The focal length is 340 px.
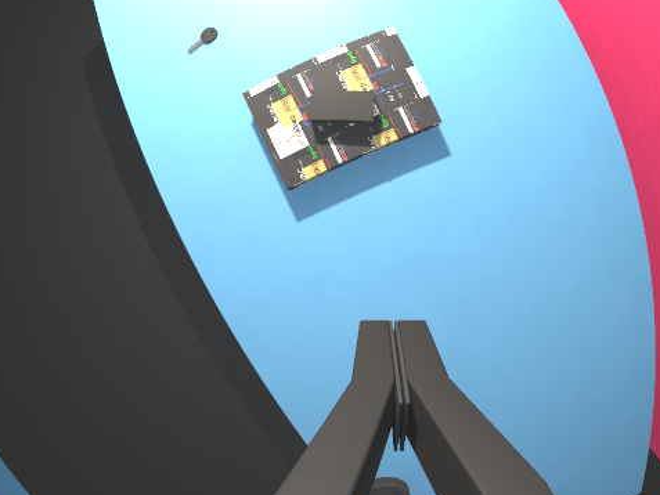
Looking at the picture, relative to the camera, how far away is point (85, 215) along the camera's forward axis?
52.59 inches

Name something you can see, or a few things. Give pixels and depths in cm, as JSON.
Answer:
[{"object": "key", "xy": [205, 38], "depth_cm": 41.0}, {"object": "book", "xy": [341, 141], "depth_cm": 39.3}, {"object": "block", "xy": [341, 107], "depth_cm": 36.7}]

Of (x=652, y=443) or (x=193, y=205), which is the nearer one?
(x=193, y=205)

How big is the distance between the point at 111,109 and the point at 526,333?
5.535 feet

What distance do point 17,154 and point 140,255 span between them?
3.683 feet

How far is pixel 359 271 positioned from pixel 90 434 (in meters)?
2.273

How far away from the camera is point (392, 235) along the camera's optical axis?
1.428ft

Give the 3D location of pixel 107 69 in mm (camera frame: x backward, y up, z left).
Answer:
(-1215, 847, 1032)

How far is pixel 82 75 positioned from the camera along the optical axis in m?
1.228

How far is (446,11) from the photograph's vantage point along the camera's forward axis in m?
0.377

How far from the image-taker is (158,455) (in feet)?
5.065

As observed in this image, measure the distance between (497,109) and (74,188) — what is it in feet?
5.654

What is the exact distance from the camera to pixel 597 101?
36.9 centimetres

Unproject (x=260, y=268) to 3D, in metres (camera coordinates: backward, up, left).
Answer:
(-0.460, -0.028, 0.094)

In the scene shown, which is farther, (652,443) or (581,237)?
(652,443)

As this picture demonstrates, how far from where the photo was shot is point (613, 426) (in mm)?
447

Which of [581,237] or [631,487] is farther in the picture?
[631,487]

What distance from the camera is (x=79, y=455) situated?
5.459ft
